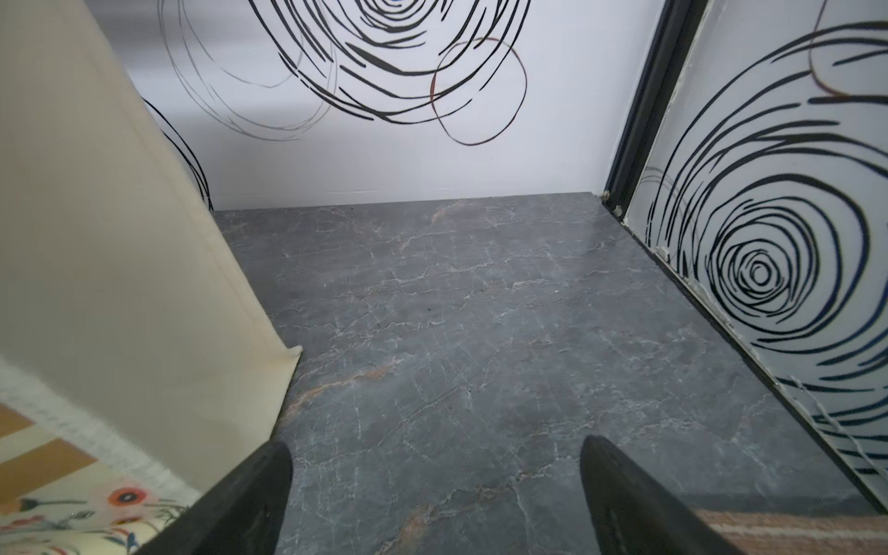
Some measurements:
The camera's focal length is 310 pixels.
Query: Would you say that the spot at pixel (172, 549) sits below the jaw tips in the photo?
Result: Yes.
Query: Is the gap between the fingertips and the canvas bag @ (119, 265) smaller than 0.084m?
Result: No.
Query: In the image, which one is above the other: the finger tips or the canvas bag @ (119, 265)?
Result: The canvas bag @ (119, 265).
